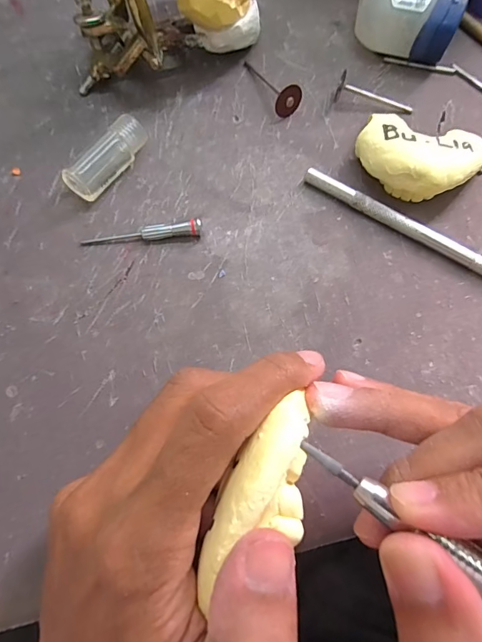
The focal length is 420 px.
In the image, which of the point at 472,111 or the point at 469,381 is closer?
the point at 469,381

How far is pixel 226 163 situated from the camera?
233 mm

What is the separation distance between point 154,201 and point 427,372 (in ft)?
0.536

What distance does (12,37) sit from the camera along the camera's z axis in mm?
263

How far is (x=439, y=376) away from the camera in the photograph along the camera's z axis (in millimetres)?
194

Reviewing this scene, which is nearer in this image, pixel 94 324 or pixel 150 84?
pixel 94 324

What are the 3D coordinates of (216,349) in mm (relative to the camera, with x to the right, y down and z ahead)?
(-11, 13, 200)

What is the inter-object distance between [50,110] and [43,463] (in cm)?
19.0

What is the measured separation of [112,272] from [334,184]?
12.2 cm

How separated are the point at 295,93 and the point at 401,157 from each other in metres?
0.073

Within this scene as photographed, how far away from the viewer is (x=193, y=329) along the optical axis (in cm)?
20.3

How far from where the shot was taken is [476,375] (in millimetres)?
194

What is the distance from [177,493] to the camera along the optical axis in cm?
10.9

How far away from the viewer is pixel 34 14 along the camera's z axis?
0.881 ft

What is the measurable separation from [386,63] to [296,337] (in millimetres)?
185

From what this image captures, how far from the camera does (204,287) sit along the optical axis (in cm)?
21.0

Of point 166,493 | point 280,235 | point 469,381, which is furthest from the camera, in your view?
point 280,235

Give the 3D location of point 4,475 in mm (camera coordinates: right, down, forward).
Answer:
(-100, 66, 182)

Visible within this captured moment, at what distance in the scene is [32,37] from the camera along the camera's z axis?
262mm

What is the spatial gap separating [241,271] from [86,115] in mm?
130

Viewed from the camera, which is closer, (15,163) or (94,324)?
(94,324)

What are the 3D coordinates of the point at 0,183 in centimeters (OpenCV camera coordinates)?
(-12.5, -7.1, 22.9)

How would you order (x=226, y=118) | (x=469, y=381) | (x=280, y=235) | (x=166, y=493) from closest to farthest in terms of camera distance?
1. (x=166, y=493)
2. (x=469, y=381)
3. (x=280, y=235)
4. (x=226, y=118)
